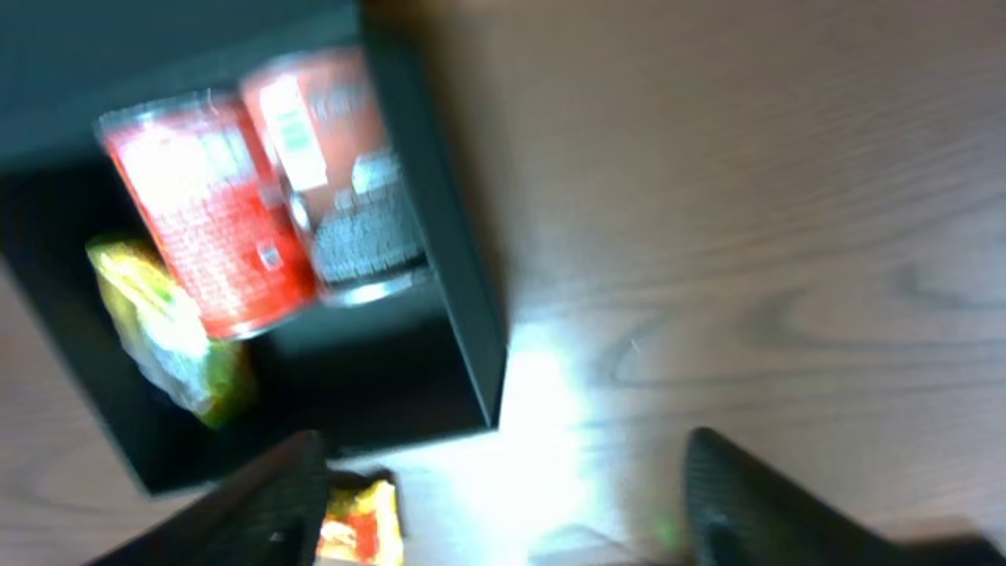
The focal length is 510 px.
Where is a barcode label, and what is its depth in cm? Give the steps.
Location: (280, 101)
Edge pixels: (274, 83), (311, 188)
Size in the image = √((311 − 274)² + (188 − 83)²) = 111 px
Real size ≈ 4.3 cm
Depth = focal length × real size / size in the image = 510 × 4.3 / 111 = 19.8 cm
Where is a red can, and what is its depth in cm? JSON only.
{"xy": [183, 147], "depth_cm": 21.6}
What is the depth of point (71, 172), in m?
0.269
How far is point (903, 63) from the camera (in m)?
0.244
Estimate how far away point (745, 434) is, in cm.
31.9
